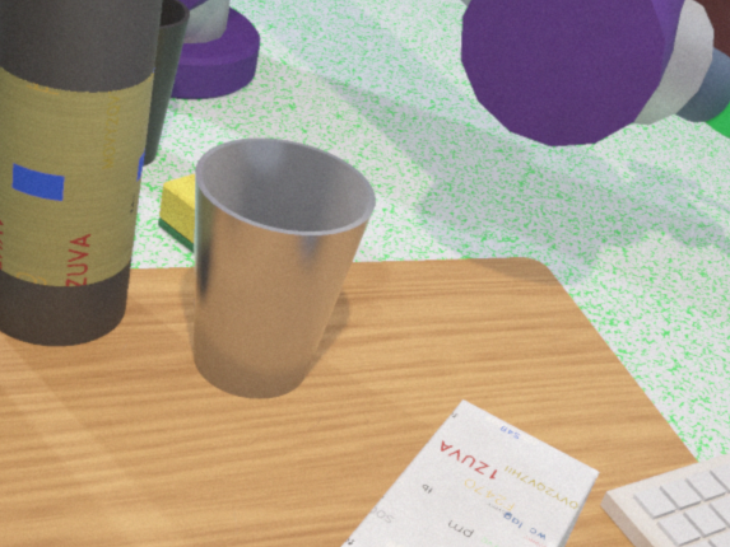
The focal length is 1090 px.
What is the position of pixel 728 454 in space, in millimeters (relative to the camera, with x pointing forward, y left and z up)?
(601, -204, -102)

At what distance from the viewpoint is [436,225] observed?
0.766 m

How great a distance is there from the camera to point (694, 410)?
2.144ft

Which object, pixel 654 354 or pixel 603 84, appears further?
pixel 654 354

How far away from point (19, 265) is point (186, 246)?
139 mm

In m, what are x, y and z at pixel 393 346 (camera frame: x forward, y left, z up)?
(0.640, -0.017, -0.043)

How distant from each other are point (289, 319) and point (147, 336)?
102 mm

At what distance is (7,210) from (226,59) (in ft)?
1.092

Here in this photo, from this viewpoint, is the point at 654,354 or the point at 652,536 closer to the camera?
the point at 652,536

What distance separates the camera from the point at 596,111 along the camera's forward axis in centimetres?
56.0

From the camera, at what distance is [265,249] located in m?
0.510

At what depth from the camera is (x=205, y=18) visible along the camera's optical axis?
0.834 meters

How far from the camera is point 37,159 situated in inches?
20.27

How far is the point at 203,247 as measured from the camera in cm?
53.4

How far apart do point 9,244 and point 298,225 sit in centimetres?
14.8

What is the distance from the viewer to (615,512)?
55.4cm
